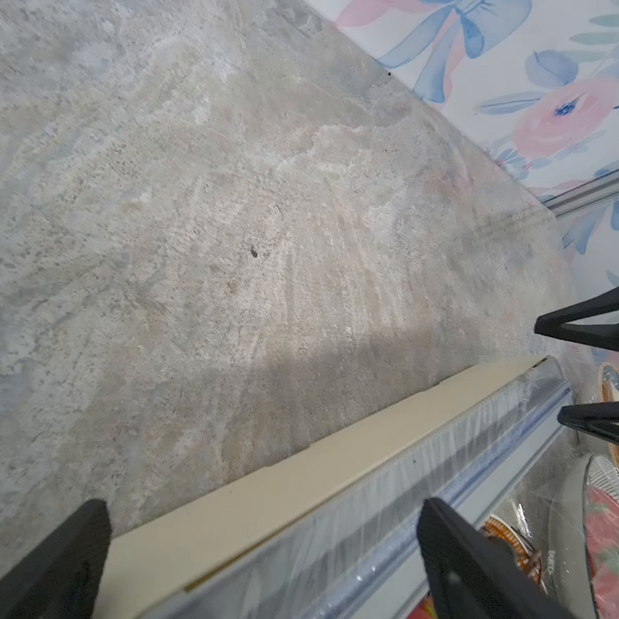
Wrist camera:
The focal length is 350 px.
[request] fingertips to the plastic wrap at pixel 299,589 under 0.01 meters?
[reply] No
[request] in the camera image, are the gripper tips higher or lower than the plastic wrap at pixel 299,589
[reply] Higher
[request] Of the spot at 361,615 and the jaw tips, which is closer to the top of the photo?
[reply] The jaw tips
